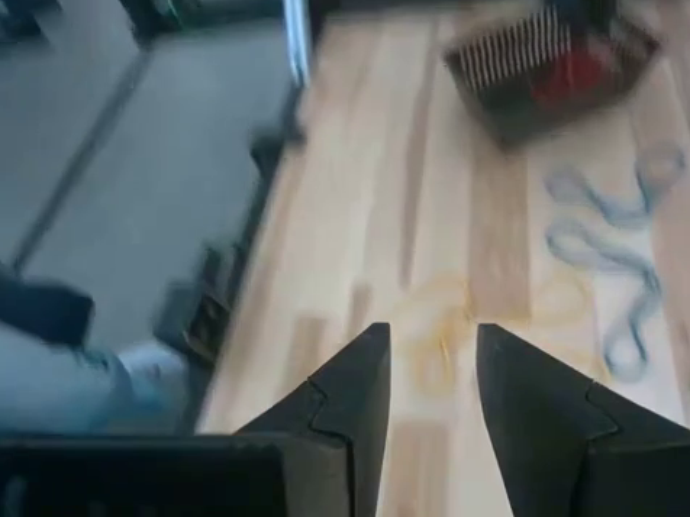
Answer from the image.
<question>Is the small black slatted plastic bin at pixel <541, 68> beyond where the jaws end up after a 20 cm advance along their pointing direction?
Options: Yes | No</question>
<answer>Yes</answer>
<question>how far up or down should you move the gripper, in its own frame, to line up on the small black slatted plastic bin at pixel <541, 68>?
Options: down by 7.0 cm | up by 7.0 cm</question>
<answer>up by 7.0 cm</answer>
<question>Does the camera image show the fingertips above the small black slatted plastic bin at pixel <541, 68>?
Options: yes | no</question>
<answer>no</answer>
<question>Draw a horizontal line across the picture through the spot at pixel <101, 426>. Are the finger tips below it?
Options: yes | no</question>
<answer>no</answer>
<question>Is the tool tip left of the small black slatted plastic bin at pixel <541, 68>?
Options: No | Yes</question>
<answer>Yes</answer>
